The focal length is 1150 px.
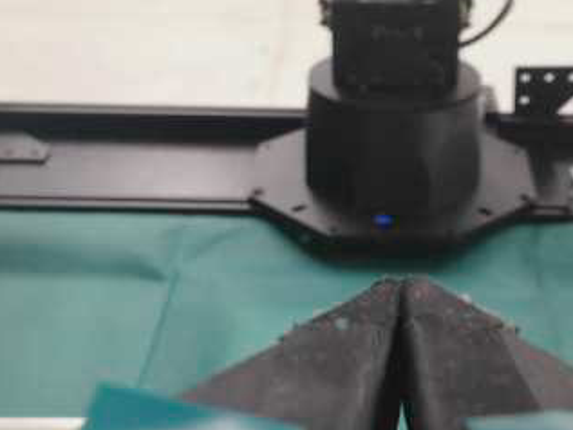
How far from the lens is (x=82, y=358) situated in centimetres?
67.9

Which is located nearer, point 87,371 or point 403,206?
point 87,371

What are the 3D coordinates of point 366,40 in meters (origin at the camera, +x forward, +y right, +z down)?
(0.784, 0.054, -0.118)

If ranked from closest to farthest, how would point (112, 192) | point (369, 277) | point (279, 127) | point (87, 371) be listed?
point (87, 371)
point (369, 277)
point (112, 192)
point (279, 127)

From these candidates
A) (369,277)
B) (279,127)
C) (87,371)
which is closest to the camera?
(87,371)

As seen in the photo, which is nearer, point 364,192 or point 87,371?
point 87,371

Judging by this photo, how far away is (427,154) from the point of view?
2.559ft

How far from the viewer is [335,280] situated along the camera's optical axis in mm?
744

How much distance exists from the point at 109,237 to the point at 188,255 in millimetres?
61

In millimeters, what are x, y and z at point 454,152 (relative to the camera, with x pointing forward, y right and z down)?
(790, 116, -43)

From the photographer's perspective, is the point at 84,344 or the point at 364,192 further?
the point at 364,192

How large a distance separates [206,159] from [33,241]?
7.19 inches

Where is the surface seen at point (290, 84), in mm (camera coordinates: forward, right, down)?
(3061, 10, -345)

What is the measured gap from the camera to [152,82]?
308.3cm

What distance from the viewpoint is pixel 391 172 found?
0.78 meters

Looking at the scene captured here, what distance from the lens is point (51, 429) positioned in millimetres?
563

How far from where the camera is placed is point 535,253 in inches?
30.31

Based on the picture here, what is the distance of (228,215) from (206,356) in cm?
17.8

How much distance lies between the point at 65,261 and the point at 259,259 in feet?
0.42

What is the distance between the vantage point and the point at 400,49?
30.80 inches

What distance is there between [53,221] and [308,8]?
2905 millimetres

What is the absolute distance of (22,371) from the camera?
0.67 m

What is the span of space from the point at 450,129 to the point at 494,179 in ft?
0.24
